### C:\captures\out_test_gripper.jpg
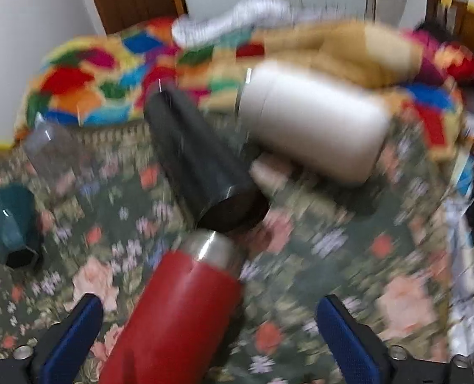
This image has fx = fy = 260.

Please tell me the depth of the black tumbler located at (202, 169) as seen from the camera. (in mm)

187 mm

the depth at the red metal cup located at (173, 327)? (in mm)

122 mm

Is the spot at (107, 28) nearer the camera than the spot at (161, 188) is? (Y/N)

N

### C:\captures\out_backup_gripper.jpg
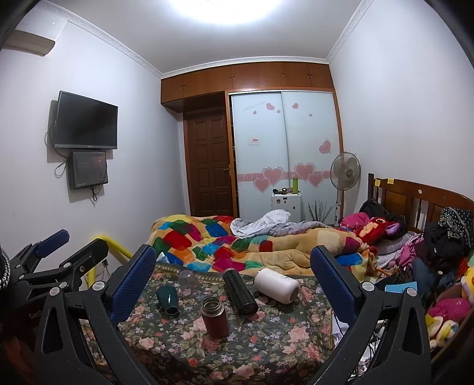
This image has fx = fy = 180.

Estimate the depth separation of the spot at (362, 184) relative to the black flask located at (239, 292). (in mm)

1129 mm

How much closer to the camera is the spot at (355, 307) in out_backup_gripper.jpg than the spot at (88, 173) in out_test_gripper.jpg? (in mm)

227 mm

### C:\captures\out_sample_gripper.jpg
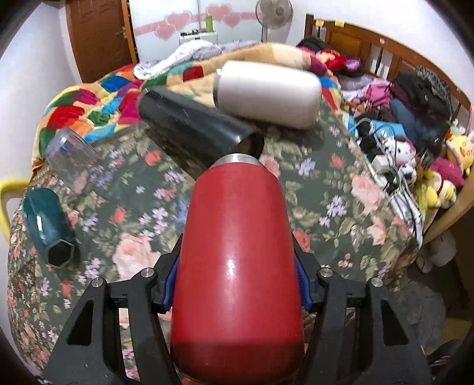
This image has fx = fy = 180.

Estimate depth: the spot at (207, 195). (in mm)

89 mm

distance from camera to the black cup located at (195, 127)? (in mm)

160 mm

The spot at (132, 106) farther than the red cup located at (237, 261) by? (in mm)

351 mm

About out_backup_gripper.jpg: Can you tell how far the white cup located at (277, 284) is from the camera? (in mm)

474 mm

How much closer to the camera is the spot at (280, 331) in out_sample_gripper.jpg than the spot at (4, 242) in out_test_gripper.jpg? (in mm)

133 mm

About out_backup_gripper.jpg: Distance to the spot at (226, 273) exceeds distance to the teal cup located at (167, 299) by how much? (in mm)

123 mm

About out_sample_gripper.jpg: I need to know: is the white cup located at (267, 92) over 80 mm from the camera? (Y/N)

Y

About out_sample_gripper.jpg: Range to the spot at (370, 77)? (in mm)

731 mm

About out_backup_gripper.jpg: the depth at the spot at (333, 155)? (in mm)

2111 mm

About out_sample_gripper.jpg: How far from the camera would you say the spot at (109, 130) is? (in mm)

403 mm

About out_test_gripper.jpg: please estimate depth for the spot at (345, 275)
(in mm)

183 mm

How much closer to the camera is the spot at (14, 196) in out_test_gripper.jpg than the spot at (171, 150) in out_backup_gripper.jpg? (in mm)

2541 mm

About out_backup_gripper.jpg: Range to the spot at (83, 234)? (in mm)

1072 mm

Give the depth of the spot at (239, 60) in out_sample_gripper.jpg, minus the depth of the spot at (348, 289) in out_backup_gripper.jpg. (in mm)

443 mm

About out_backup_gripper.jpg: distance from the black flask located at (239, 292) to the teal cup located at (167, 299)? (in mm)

217 mm

